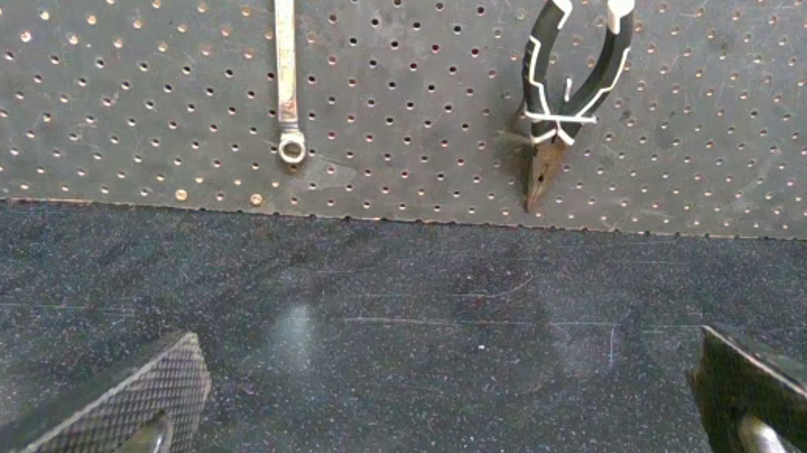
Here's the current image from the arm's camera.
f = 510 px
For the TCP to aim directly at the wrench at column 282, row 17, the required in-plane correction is 4 inches left and 1 inch up.
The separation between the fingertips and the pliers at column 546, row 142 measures 10 inches.
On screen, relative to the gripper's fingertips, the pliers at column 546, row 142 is higher.
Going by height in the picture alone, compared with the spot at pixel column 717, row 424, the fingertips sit higher.
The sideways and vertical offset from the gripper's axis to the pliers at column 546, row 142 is 2 inches right and 2 inches down.
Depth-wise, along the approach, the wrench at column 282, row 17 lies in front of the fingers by 10 inches.
